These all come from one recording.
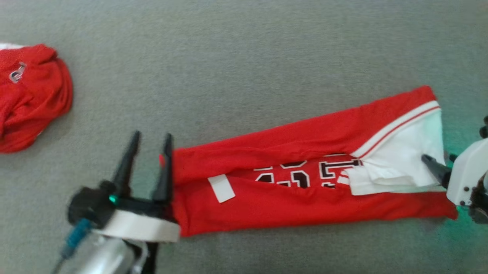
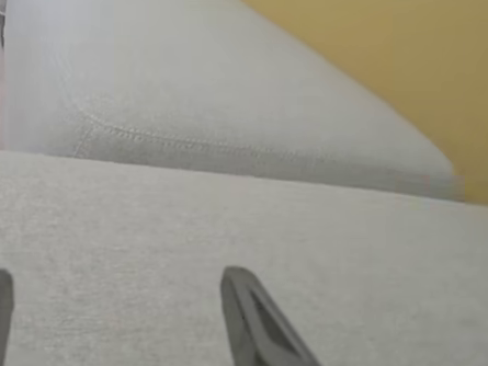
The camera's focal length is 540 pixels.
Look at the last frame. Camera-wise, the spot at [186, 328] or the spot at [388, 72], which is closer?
spot at [186, 328]
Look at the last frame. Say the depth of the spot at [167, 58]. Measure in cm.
71.0
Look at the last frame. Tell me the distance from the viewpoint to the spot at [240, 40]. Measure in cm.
91.2
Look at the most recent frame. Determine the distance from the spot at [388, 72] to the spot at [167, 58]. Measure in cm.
46.3
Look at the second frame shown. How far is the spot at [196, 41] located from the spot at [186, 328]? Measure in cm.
64.2
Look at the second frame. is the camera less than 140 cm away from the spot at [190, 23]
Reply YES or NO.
YES
